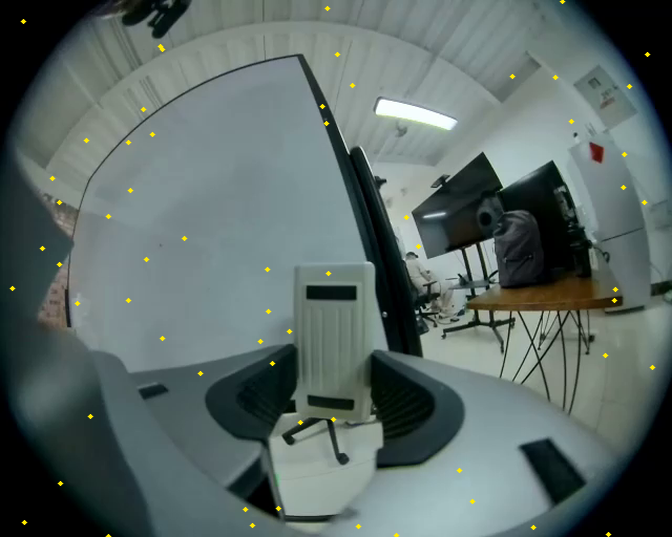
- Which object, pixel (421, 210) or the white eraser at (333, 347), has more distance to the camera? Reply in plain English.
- Pixel (421, 210) is farther.
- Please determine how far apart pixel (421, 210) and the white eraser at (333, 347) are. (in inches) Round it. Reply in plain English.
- Roughly 92 in in a straight line.
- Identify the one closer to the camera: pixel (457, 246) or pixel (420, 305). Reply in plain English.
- Looks like pixel (457, 246).
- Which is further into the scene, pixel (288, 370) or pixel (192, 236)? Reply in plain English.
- Pixel (192, 236) is farther.
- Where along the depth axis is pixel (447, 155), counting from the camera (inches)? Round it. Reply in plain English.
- It's 88 in away.
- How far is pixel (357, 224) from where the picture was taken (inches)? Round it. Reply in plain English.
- It's 8 in away.
